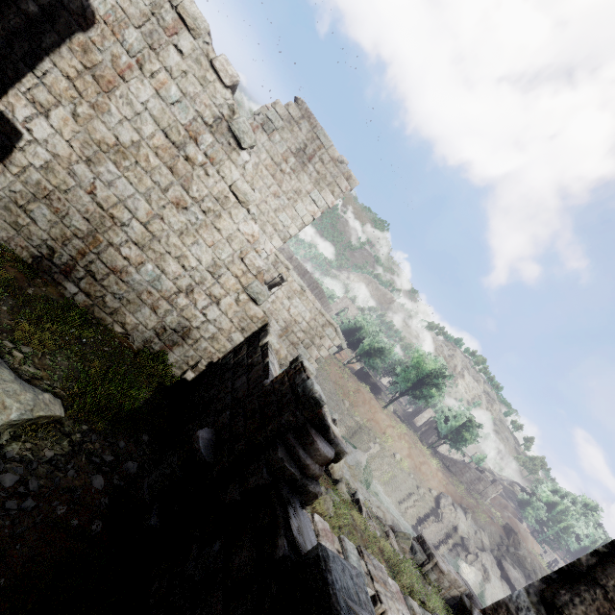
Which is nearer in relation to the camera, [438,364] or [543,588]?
[543,588]

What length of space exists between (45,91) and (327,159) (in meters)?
9.23

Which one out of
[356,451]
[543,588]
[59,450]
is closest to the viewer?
[543,588]

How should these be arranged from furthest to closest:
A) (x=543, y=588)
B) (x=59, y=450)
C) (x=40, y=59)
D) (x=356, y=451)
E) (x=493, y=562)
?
(x=493, y=562)
(x=356, y=451)
(x=40, y=59)
(x=59, y=450)
(x=543, y=588)

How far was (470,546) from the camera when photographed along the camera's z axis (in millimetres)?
38625

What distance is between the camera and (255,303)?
9.28 m

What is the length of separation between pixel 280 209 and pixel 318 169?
2.35 metres

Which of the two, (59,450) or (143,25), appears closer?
(59,450)

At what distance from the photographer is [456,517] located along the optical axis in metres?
40.3

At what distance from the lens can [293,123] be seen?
41.4ft

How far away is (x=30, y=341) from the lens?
19.9 ft

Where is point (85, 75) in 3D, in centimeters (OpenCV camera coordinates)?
(-498, -520, 689)

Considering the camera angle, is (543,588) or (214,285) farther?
(214,285)

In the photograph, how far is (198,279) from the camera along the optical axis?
8727 millimetres

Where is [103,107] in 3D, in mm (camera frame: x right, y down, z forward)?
(-4726, -4637, 7117)

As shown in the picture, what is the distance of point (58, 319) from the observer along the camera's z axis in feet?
22.5

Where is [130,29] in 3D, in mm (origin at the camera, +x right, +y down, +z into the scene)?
(-3953, -6202, 6855)

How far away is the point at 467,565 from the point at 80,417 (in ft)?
136

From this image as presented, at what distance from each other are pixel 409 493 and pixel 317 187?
1640 inches

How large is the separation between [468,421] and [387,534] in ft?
142

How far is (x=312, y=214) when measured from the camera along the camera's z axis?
13.4 meters

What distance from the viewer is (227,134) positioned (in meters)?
7.85

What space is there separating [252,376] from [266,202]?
8406 millimetres
